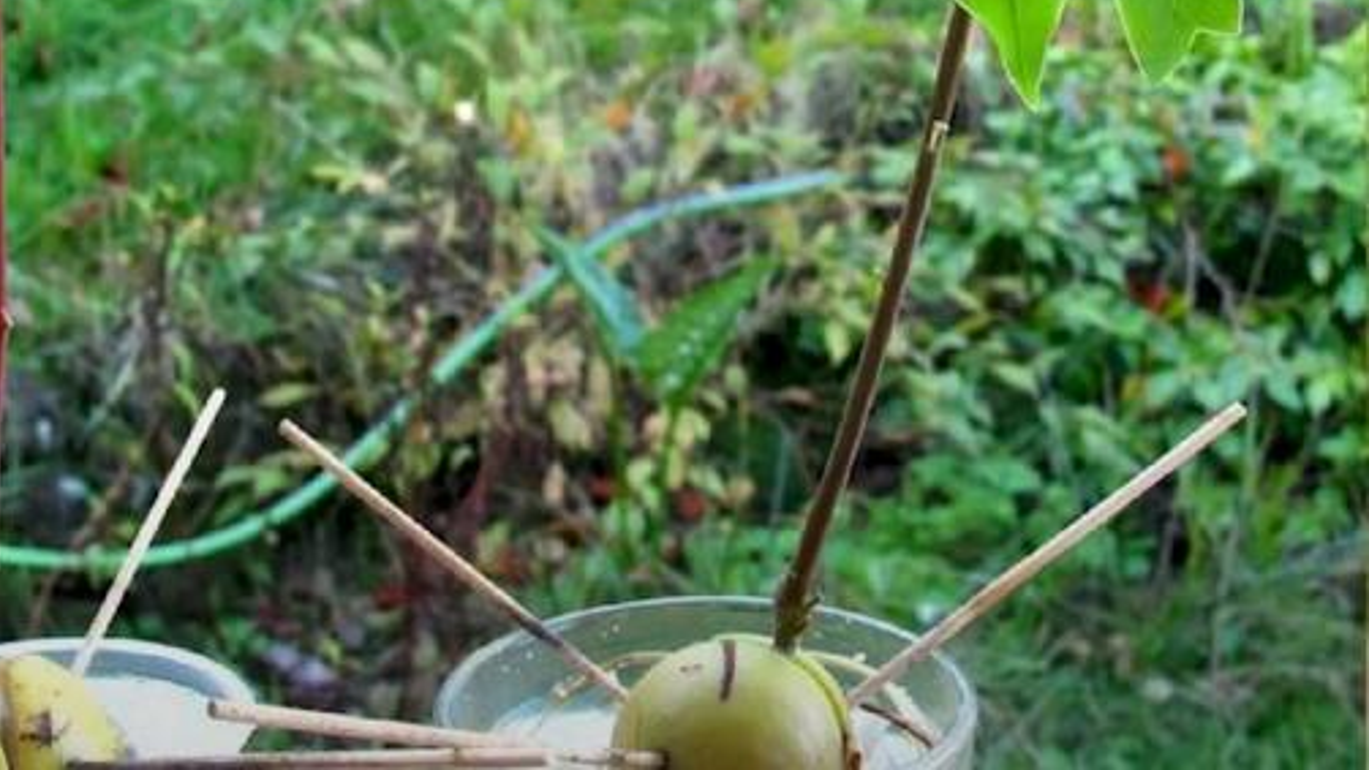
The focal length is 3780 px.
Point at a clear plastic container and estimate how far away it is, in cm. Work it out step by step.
Location: (673, 624)
Edge pixels: (455, 673), (967, 684)
Size in the image = sqrt((967 - 455)^2 + (684 - 673)^2) = 512 px
Real size ≈ 7.8 cm
Depth = focal length * real size / size in the image = 3780 * 7.8 / 512 = 57.6 cm
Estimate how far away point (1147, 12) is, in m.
0.604
